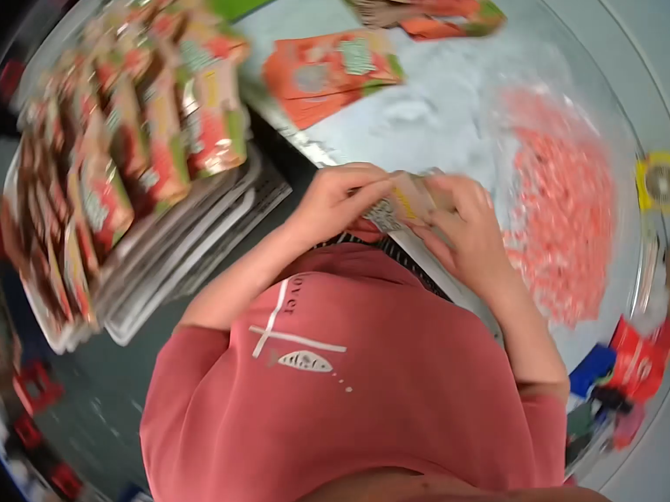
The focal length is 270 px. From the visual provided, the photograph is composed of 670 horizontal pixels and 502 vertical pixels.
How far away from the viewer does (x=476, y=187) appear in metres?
0.253

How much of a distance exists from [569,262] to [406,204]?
476mm

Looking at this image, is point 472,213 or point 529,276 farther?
point 529,276

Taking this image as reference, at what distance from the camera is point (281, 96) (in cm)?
43.3

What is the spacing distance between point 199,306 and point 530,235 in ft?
2.050

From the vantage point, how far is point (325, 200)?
284 mm

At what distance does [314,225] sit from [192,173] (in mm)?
164

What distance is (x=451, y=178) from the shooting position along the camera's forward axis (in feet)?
0.858

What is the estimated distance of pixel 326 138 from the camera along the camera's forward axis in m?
0.454

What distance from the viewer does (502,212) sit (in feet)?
1.561

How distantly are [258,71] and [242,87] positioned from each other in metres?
0.044

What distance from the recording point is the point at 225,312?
298mm

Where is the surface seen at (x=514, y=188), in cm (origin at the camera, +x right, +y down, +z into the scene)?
(38.4, -14.0, 47.4)

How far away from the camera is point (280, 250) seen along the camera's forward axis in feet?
0.970

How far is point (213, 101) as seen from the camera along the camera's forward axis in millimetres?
264

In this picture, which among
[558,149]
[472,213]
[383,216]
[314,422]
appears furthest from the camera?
[558,149]

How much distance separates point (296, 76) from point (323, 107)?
89 mm

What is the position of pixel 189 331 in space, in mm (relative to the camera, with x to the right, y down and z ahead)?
(-184, 98, 288)

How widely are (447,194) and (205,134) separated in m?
0.282

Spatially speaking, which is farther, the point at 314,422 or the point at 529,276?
the point at 529,276

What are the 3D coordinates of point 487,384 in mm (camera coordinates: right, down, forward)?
(141, 127, 201)

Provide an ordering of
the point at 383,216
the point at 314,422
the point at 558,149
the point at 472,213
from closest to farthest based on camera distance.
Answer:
the point at 314,422 < the point at 472,213 < the point at 383,216 < the point at 558,149
